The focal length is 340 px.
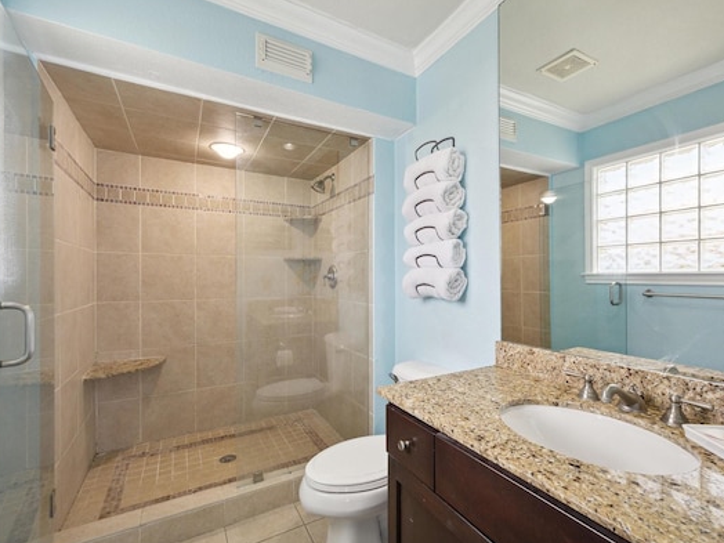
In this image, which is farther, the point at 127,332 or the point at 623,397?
the point at 127,332

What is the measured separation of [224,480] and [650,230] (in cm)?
252

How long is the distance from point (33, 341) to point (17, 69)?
874mm

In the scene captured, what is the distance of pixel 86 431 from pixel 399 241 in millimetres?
2385

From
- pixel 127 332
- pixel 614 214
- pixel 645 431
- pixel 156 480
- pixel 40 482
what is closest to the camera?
pixel 645 431

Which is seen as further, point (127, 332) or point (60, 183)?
point (127, 332)

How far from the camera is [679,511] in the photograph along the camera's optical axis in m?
0.50

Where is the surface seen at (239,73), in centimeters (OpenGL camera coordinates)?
(-54, 89, -159)

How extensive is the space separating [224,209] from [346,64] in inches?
66.3

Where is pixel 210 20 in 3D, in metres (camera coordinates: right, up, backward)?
(-0.65, 1.08, -1.53)

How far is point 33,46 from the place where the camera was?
1.44m

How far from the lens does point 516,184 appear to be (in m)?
1.40

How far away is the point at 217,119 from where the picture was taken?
84.1 inches

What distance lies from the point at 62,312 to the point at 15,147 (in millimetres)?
1052

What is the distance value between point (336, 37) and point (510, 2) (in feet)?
2.74

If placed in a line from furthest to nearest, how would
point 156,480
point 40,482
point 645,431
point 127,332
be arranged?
point 127,332
point 156,480
point 40,482
point 645,431

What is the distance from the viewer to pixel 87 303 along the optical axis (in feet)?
7.89

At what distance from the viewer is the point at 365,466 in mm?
1477

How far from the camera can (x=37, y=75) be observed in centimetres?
142

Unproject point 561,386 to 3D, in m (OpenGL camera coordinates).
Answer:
(0.70, -0.40, -1.14)

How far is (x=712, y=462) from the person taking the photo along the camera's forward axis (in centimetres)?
63

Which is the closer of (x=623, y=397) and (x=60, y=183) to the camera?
(x=623, y=397)

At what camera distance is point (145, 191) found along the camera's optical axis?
2756mm
